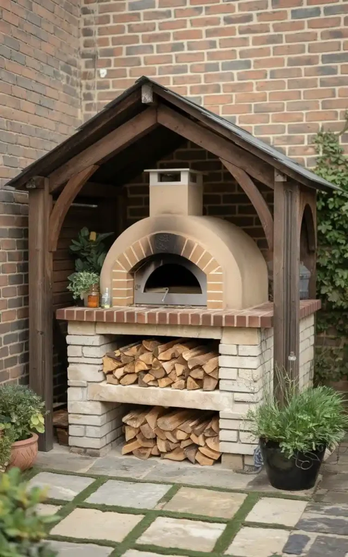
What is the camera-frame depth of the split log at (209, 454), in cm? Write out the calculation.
Edge pixels: (198, 448), (219, 457)
Real span parallel to the image plane ≈ 18.7 cm
Span in the image = √((219 - 198)² + (457 - 448)²) = 23 px
Focal length ≈ 710 px
Distance from the camera = focal length · real span / span in the image = 710 · 18.7 / 23 = 577.3 cm
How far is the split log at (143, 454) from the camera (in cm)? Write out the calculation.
Edge pixels: (132, 453), (151, 453)
Real span parallel to the image plane ≈ 15.6 cm
Span in the image = 151 - 132 = 19 px
Distance from the camera = focal length · real span / span in the image = 710 · 15.6 / 19 = 582.9 cm
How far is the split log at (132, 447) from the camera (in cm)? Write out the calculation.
Edge pixels: (121, 451), (141, 442)
Real span parallel to the image plane ≈ 18.1 cm
Span in the image = √((141 - 121)² + (451 - 442)²) = 22 px
Distance from the camera = focal length · real span / span in the image = 710 · 18.1 / 22 = 584.1 cm
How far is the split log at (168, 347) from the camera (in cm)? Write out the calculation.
Edge pixels: (154, 355), (181, 338)
Real span parallel to the image plane ≈ 26.4 cm
Span in the image = √((181 - 154)² + (355 - 338)²) = 32 px
Distance from the camera = focal length · real span / span in the image = 710 · 26.4 / 32 = 585.8 cm
